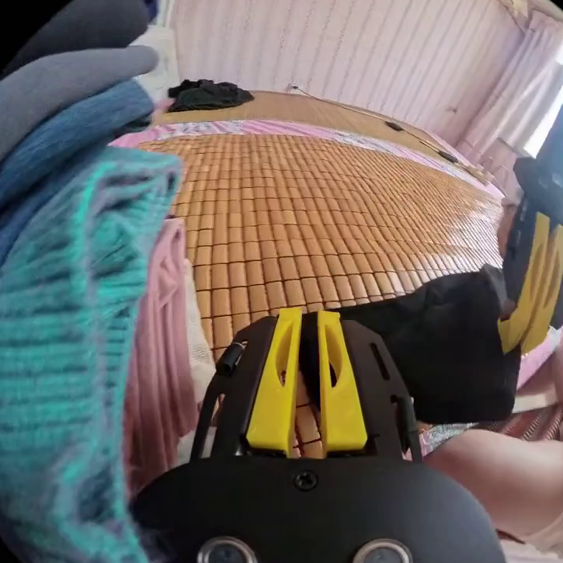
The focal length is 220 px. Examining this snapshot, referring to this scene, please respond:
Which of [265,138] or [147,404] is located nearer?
[147,404]

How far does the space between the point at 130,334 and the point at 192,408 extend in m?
0.10

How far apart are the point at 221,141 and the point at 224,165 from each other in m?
0.19

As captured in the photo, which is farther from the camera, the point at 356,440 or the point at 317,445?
the point at 317,445

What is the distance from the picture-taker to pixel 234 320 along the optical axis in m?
0.28

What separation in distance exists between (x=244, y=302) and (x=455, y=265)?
0.47m

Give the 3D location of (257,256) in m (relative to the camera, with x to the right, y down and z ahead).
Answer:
(-0.038, -0.039, 0.340)

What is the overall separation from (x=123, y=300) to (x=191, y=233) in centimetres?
28.4

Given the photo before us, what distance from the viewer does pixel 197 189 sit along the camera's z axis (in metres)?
0.44

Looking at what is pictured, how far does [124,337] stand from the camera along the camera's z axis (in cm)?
10.3

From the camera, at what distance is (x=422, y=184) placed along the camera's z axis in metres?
0.65

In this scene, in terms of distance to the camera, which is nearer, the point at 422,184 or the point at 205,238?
the point at 205,238

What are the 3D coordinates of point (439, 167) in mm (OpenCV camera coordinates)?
(794, -633, 873)

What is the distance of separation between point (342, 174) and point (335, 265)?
349mm

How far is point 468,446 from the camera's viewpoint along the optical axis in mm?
178

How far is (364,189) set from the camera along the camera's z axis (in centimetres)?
51.7

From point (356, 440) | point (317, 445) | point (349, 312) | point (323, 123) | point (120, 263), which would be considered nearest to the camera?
point (356, 440)

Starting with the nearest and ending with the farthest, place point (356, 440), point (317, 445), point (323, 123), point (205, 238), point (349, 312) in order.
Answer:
point (356, 440)
point (317, 445)
point (349, 312)
point (205, 238)
point (323, 123)

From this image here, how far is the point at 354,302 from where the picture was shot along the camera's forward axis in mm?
306

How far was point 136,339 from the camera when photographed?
5.44 inches

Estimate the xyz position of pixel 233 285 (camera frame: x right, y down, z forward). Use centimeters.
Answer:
(-6.8, 0.5, 30.9)

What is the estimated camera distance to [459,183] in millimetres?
804

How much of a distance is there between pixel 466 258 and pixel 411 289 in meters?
0.28
